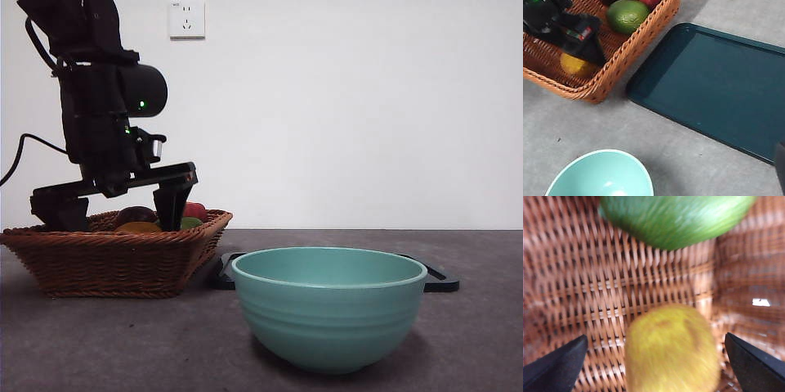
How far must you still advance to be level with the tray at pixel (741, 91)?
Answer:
~30.8 cm.
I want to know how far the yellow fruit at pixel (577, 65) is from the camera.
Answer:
~51.0 cm.
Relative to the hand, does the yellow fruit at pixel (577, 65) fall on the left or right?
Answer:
Left.
